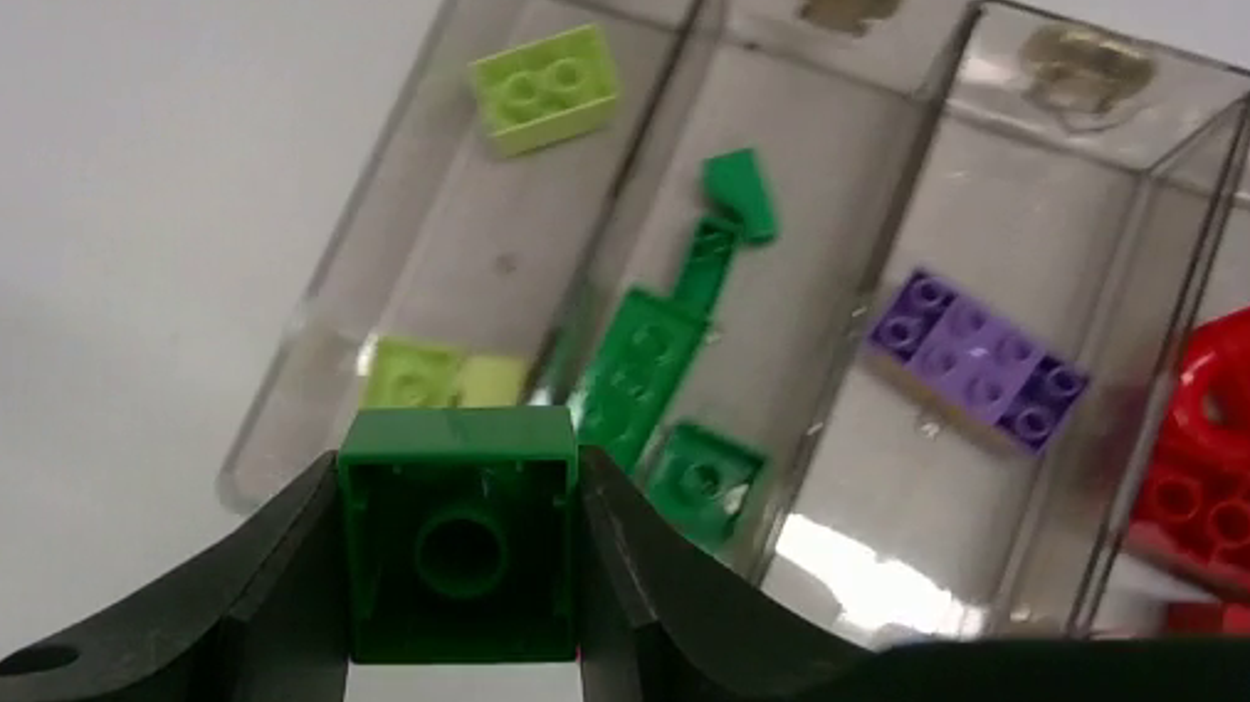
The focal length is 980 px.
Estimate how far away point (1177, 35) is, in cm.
34.2
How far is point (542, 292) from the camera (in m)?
0.357
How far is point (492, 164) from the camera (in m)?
0.372
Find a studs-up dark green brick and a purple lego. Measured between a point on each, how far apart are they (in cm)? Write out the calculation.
Studs-up dark green brick: pixel (455, 495), depth ≈ 12.8 cm
Purple lego: pixel (954, 347), depth ≈ 30.8 cm
Difference across the image ≈ 15.1 cm
Depth difference = 30.8 - 12.8 = 18.0 cm
Total distance = √(difference across the image² + depth difference²) = √(15.1² + 18.0²) = 23.5 cm
